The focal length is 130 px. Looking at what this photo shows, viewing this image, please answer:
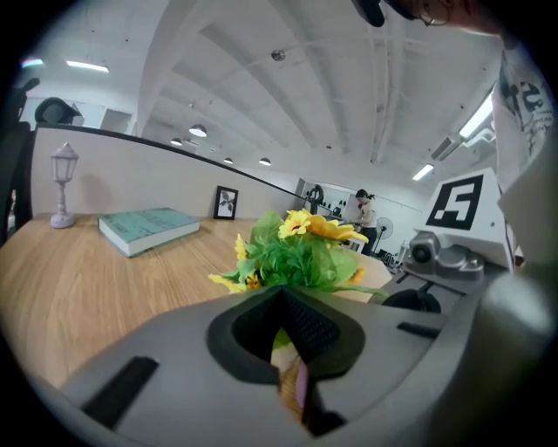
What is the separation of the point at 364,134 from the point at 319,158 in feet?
7.329

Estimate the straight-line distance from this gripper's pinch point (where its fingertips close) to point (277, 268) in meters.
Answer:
0.017

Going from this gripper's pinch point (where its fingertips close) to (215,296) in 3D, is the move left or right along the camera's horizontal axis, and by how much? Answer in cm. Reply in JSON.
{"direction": "left", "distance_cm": 10.5}

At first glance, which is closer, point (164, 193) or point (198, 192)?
point (164, 193)

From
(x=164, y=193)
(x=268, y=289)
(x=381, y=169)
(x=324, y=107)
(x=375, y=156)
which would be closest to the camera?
(x=268, y=289)

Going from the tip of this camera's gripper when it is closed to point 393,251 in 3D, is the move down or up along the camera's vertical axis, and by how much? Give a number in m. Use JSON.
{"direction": "down", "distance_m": 1.153}

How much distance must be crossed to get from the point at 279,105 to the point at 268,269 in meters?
4.298

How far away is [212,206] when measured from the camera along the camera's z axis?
0.565 metres

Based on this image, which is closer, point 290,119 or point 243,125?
point 290,119

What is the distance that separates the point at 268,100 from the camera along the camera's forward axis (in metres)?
2.841

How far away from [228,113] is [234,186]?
4.650 metres

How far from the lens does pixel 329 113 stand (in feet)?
9.090

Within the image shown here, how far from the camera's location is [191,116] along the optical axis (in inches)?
134.26

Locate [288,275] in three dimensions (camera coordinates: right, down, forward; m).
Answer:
(0.009, 0.052, 0.121)

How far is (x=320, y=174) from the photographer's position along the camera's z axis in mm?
5223

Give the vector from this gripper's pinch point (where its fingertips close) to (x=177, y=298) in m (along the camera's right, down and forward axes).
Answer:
(-0.150, 0.054, 0.031)

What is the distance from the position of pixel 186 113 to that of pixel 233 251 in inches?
226.19

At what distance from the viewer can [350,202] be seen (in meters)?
5.244

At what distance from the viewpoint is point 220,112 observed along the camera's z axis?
132.37 inches

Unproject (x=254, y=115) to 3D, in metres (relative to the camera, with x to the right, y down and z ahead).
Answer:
(-0.824, -3.477, 3.571)

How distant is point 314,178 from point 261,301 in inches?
230.76

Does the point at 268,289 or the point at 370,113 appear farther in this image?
the point at 370,113

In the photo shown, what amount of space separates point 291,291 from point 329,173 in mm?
5728

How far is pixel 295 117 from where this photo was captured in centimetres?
333.6

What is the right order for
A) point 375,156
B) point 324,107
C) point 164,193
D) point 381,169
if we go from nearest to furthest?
point 164,193 < point 324,107 < point 375,156 < point 381,169

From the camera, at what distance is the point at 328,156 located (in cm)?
493.0

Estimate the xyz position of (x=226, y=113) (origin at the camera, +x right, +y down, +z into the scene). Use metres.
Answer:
(-1.749, -3.587, 3.418)
